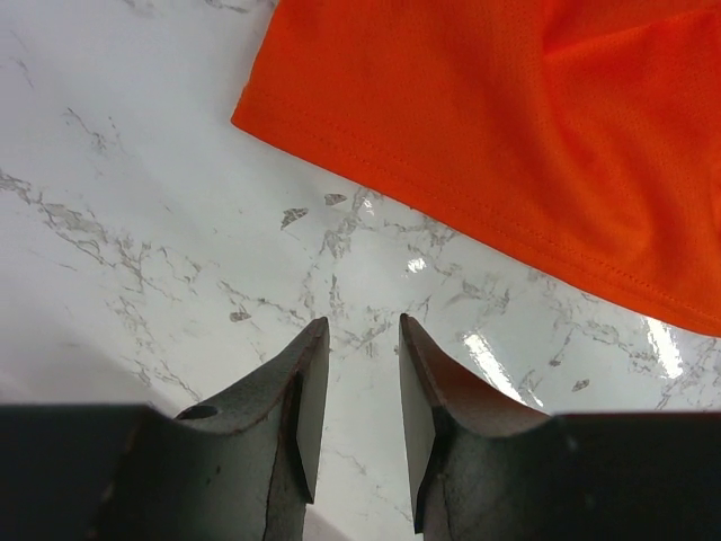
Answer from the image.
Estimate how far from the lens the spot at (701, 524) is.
about 0.029 m
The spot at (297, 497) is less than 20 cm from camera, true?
yes
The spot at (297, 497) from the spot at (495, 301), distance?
about 0.152 m
